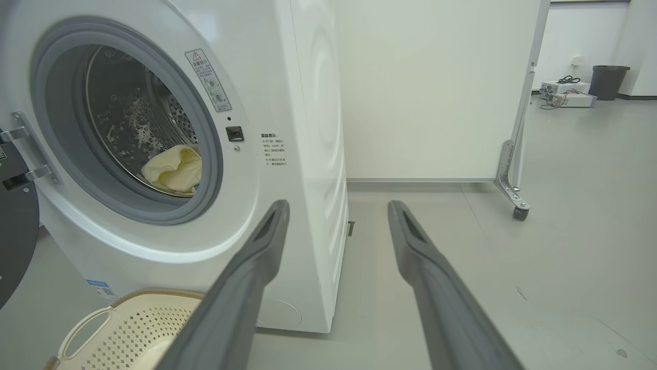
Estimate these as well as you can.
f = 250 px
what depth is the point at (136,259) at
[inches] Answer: 20.5 inches, roughly.
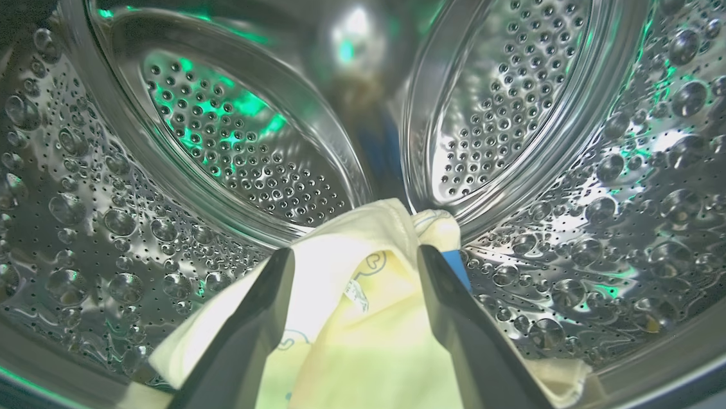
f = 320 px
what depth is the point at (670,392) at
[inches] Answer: 3.7 inches, roughly.
